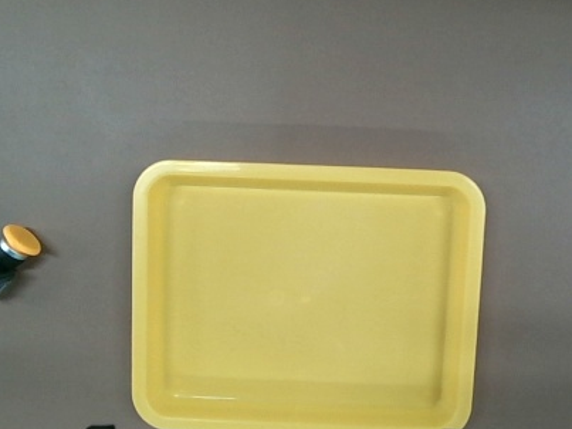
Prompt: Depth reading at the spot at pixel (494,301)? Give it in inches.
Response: 21.1 inches

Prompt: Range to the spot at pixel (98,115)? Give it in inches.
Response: 22.0 inches

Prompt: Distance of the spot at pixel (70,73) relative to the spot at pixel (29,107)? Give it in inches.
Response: 2.1 inches

